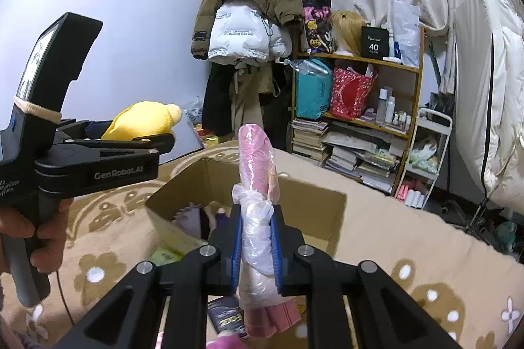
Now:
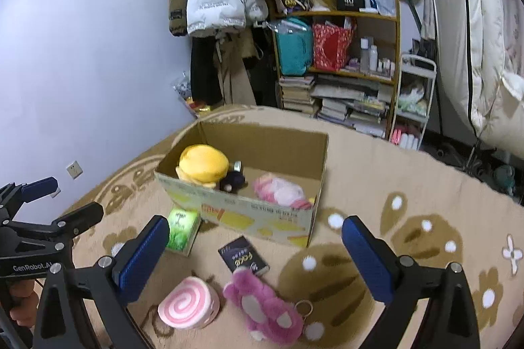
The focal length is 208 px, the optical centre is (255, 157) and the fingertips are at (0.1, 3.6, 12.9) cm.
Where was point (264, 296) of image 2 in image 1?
out of view
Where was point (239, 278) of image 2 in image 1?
[223, 341]
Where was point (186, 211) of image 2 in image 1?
[174, 253]
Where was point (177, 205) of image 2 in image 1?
[165, 243]
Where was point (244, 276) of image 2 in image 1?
[228, 339]
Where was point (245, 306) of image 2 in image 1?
out of view
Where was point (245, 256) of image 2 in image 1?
[233, 317]
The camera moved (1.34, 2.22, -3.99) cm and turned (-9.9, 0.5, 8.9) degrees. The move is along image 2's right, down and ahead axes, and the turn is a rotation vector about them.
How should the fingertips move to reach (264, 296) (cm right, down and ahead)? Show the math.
Match in image 1: out of view, so can't triangulate
Depth by eye ~ 20.4 cm
Right of the camera ~ 1.0 cm
Down from the camera ~ 16.2 cm
Offset = (right, down, depth) - fingertips = (1.0, 16.2, 20.4) - (0.1, 3.6, 12.9) = (0.9, 12.6, 7.5) cm
Between the fingers? no
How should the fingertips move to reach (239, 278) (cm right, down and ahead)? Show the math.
Match in image 1: (223, 341)
Lens distortion: too large to triangulate
Depth by eye ~ 22.2 cm
Right of the camera ~ -2.0 cm
Down from the camera ~ 14.7 cm
Offset = (right, down, depth) - fingertips = (-2.0, 14.7, 22.2) - (0.1, 3.6, 12.9) = (-2.1, 11.1, 9.3) cm
Between the fingers? no
